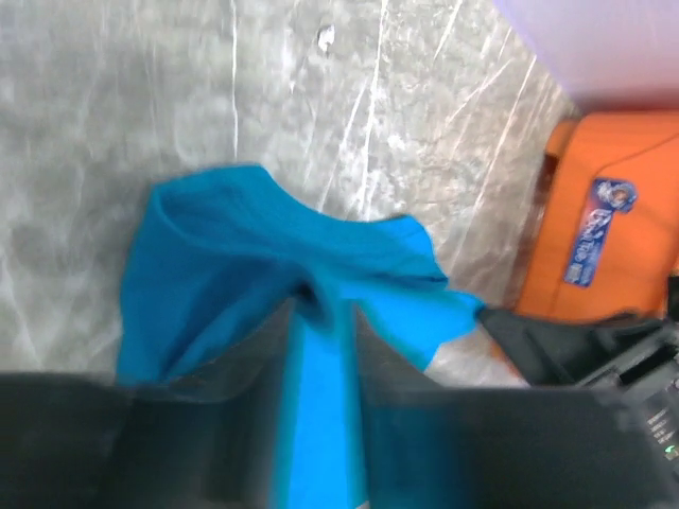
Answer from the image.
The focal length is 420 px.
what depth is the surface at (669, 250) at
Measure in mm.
Depth: 400 millimetres.

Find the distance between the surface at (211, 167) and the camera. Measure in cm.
19.1 centimetres or so.

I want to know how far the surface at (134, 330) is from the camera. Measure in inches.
Depth: 7.1 inches.

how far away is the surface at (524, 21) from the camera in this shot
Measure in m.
That's 0.343 metres.

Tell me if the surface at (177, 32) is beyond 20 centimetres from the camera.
no

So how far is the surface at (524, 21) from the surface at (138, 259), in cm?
That's roughly 35.4 centimetres.

